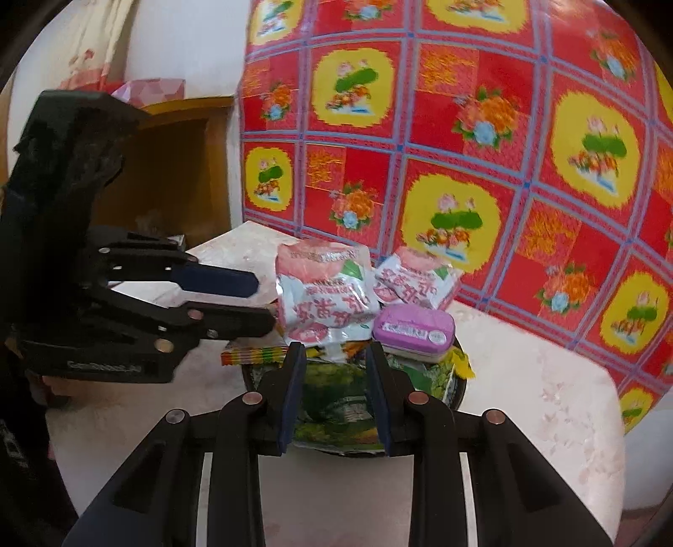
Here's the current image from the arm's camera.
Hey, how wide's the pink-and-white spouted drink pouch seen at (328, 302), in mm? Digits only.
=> 67
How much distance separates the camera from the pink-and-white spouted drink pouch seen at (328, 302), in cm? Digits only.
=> 17.2
